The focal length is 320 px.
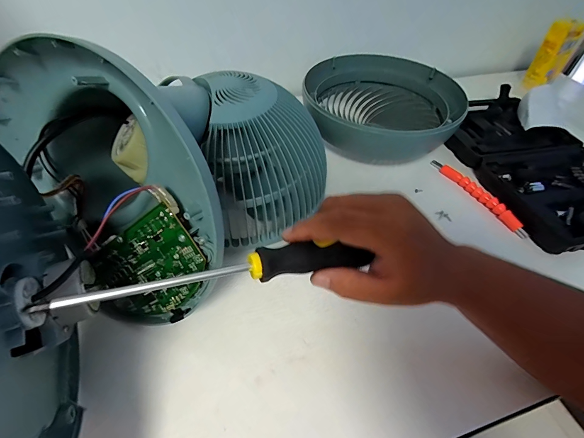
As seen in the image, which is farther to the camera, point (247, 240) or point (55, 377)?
point (247, 240)

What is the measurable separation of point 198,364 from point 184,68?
0.905 m

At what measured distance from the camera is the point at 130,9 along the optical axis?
82.6 cm

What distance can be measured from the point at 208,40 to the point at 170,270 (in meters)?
0.843

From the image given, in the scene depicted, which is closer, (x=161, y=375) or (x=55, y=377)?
(x=55, y=377)

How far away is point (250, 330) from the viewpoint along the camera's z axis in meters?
0.322

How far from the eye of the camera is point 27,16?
2.533 feet

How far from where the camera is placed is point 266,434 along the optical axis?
267 millimetres

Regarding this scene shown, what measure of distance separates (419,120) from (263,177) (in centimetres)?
35.1

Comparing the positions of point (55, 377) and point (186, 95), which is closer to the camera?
point (55, 377)

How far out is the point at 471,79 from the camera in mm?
810

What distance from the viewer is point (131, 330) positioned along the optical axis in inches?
12.41

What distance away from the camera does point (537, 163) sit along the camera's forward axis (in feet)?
1.644

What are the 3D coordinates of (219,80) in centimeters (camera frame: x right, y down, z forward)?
(-8.2, -15.5, 35.6)

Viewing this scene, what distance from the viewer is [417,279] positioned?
0.205 m

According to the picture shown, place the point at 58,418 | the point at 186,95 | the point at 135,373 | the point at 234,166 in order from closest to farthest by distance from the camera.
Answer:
1. the point at 58,418
2. the point at 135,373
3. the point at 186,95
4. the point at 234,166

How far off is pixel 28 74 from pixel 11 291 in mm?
183

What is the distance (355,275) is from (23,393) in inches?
8.80

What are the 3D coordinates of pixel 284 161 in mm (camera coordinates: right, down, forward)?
(-9, -74, 404)

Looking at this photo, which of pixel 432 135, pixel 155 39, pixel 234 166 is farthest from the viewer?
pixel 155 39

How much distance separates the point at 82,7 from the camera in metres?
0.801

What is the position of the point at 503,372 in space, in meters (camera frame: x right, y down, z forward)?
(0.214, 0.155, 0.320)

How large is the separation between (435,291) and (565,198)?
15.71 inches
